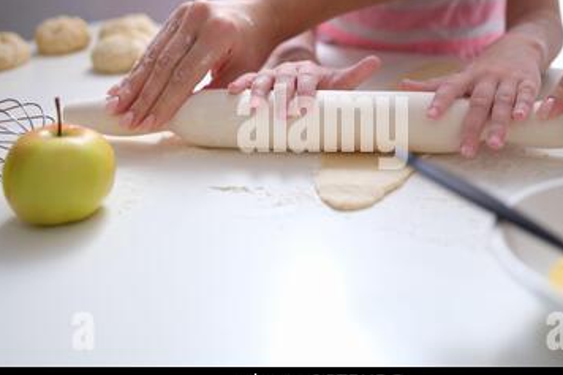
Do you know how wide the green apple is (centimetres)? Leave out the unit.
7.7
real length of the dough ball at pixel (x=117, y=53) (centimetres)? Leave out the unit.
5.7
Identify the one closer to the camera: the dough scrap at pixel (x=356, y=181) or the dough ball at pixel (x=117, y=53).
dough scrap
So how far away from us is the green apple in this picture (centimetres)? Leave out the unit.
70.9
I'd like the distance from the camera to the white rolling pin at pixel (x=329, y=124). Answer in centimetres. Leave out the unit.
79.2
